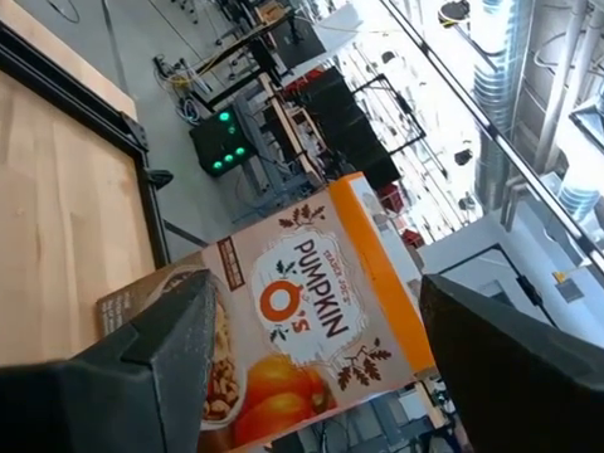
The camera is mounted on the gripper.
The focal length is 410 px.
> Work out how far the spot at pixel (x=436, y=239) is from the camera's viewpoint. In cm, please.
479.0 centimeters
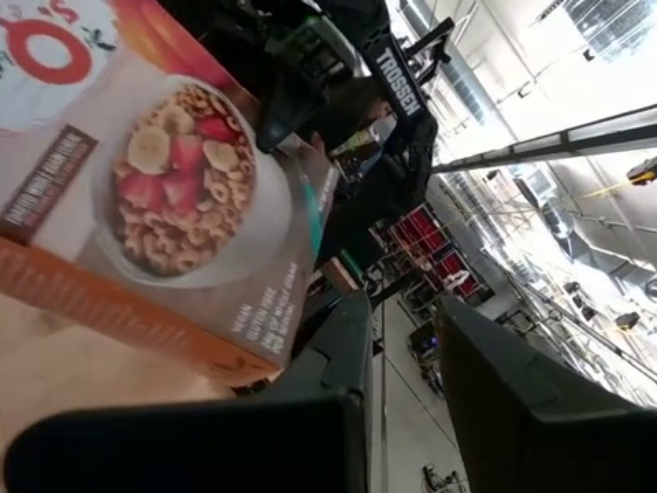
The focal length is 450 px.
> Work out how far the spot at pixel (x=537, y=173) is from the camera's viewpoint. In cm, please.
468.4 centimeters
